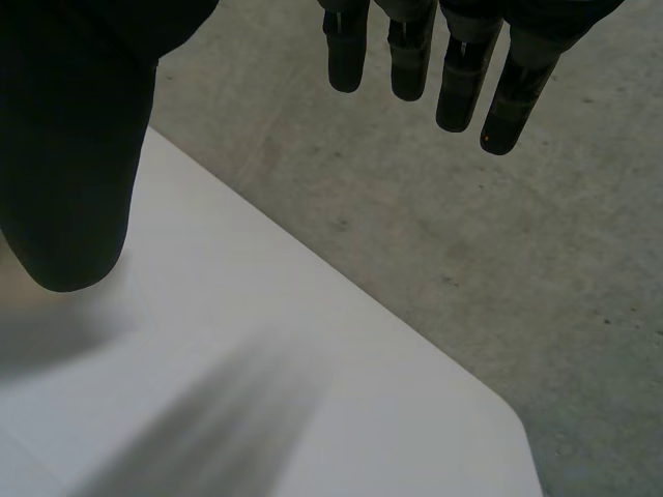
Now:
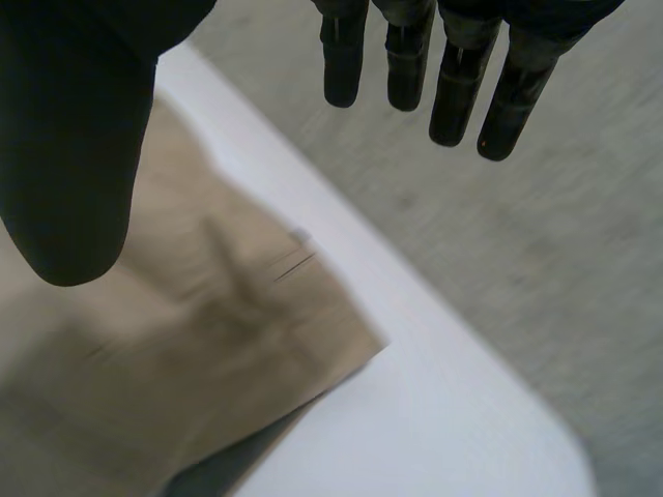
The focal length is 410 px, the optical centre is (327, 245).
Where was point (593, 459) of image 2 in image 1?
[527, 422]
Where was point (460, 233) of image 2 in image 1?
[391, 247]
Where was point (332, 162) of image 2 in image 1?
[270, 197]
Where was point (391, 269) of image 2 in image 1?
[335, 288]
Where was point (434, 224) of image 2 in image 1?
[368, 242]
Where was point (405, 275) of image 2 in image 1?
[349, 291]
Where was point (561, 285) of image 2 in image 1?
[480, 280]
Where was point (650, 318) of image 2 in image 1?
[550, 297]
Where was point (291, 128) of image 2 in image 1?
[229, 171]
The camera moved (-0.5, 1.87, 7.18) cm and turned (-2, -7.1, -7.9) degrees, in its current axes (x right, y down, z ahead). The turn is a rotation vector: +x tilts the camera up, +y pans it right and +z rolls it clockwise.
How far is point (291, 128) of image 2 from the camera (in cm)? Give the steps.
Same point in image 1: (229, 171)
Lens distortion: small
Corrected for the turn = (229, 171) rotated by (2, 7.1, 7.9) degrees = (293, 149)
Shift in y = 149 − 128 = 21 px
Pixels from centre = 149 − 245 = -96 px
Depth = (focal length × move down − pixels from centre × move ahead) / shift = (410 × 1.87 − (-96) × 7.18) / 21 = (766.7 − (-689.28)) / 21 = 1455.98 / 21 = 69.3 cm
